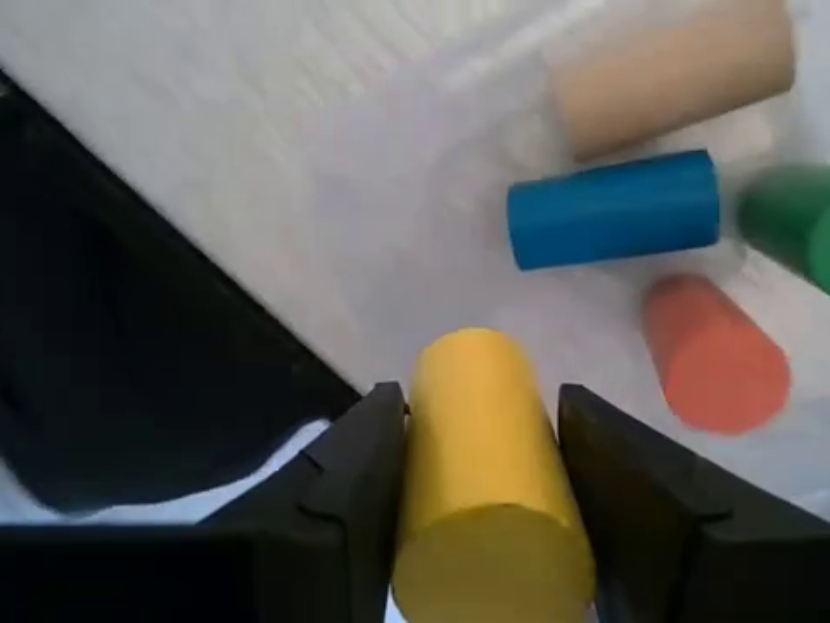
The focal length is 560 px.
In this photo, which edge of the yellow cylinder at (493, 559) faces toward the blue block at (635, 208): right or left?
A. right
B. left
A

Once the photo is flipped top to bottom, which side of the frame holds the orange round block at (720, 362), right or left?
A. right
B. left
A

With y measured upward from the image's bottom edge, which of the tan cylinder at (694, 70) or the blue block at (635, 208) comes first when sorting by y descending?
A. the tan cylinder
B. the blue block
A

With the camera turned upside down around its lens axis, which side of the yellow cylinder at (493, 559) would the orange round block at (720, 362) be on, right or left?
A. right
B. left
B

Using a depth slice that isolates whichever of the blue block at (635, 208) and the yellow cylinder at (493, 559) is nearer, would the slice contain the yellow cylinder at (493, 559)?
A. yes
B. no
A

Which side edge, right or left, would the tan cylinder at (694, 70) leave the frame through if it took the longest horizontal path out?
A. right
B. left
B

